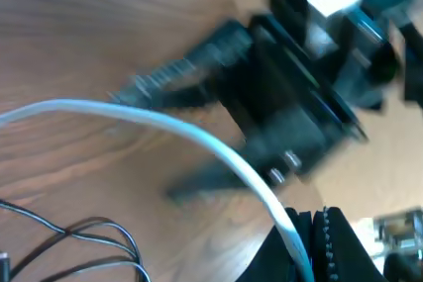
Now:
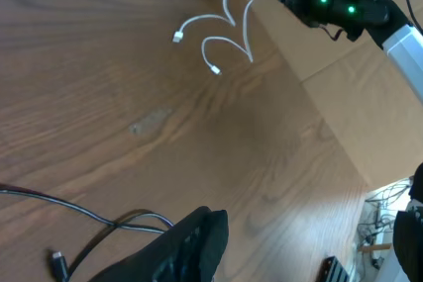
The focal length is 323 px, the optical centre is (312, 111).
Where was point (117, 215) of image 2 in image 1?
[70, 222]
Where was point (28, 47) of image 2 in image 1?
[18, 34]
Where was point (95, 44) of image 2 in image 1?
[88, 42]
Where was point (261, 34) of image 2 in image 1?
hidden
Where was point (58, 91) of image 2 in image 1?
[40, 83]
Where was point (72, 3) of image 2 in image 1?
out of view
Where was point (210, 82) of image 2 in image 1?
hidden
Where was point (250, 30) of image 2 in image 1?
hidden
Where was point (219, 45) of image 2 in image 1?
hidden
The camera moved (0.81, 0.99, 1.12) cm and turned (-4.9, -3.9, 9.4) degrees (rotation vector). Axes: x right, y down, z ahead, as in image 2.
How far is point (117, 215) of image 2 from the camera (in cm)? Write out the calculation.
In image 1: (70, 222)
Lens distortion: small
Corrected for the turn = (70, 222) rotated by (4.9, 3.9, -9.4) degrees = (126, 221)
Parallax in x = 126 - 117 = 9 px, too small to triangulate
Depth: about 39.6 cm
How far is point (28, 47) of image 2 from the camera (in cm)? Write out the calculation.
In image 1: (18, 34)
Lens distortion: too large to triangulate
Depth: about 39.8 cm
